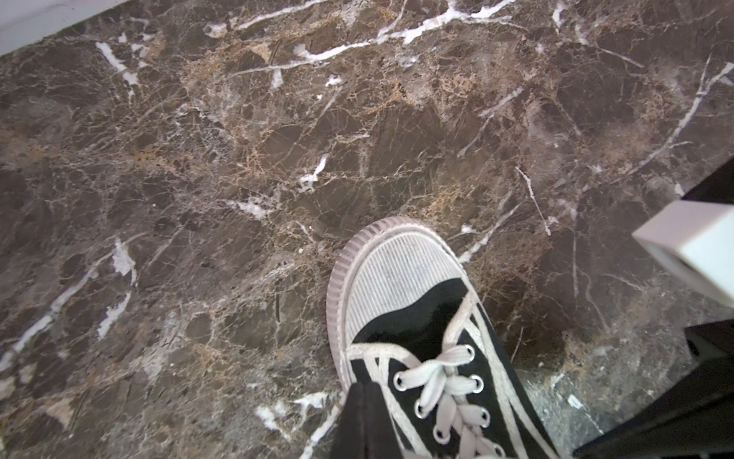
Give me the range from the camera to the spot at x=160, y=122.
19.5 cm, roughly.

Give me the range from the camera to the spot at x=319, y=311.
18.8 cm, roughly.

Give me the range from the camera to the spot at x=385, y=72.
22.4 cm, roughly.

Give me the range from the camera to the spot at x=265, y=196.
19.6 cm, roughly.

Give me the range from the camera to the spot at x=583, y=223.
22.5 cm, roughly.

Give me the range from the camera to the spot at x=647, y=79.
25.7 cm, roughly.

